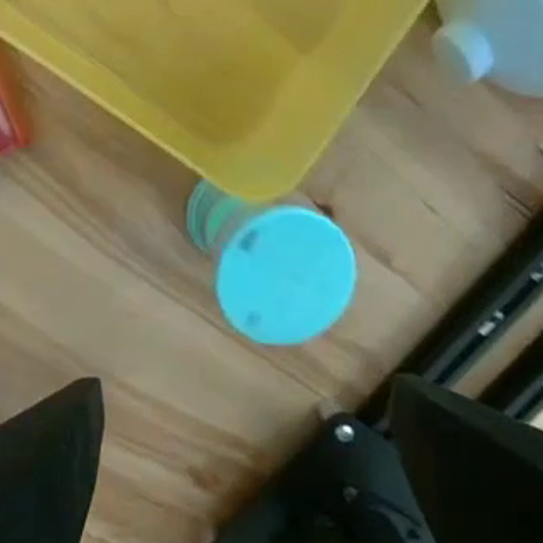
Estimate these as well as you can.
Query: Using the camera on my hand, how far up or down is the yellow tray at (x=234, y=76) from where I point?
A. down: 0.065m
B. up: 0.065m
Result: B
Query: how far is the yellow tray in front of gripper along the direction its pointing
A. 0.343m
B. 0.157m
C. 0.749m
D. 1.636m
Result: B
